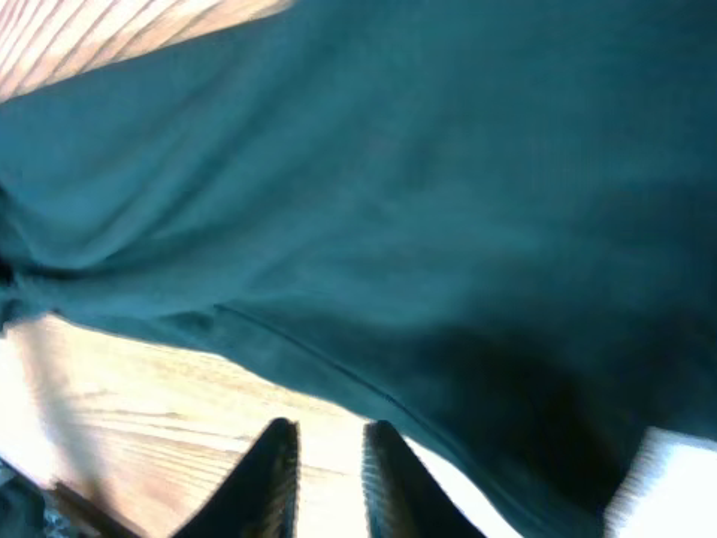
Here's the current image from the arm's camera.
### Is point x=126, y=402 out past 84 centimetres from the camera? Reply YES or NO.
NO

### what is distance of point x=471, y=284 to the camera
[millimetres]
153 millimetres

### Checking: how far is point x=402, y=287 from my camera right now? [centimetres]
16.6 centimetres

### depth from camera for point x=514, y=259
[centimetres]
14.2 centimetres

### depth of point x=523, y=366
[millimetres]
156 millimetres

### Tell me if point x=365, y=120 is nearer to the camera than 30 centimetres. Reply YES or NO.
YES

